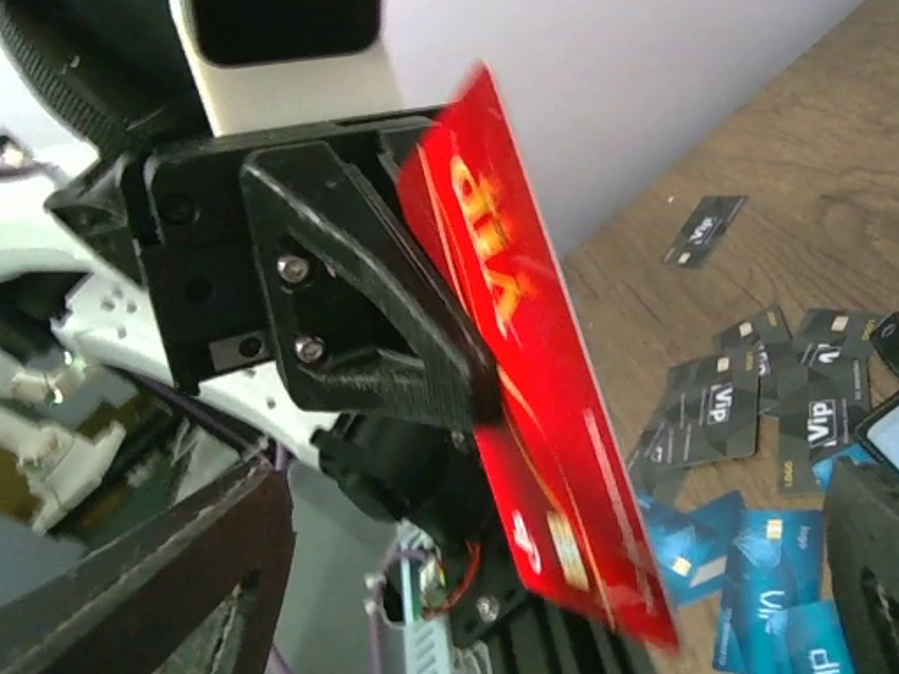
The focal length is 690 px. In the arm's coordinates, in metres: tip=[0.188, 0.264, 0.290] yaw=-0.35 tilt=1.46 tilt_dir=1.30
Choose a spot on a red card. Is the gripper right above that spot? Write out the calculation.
Red card: at (553, 461)
Spot straight below the gripper: (598, 538)
Gap right in the image ≈ -0.005 m
Gap up in the image ≈ 0.014 m
Image right, in the arm's axes = (cos(yaw), sin(yaw)) = (cos(-0.35), sin(-0.35)) = (0.939, -0.343)
Image up, in the arm's axes = (-sin(yaw), cos(yaw)) = (0.343, 0.939)
Move = gap right * image right + gap up * image up = -0.005 * (0.939, -0.343) + 0.014 * (0.343, 0.939) = (0.000, 0.015) m
New position = tip + move = (0.188, 0.264) + (0.000, 0.015) = (0.188, 0.279) m
Distance to move = sqrt(0.000^2 + 0.015^2) = 0.015 m
Lined up (within 0.02 m)? 0.015 < 0.02, so yes
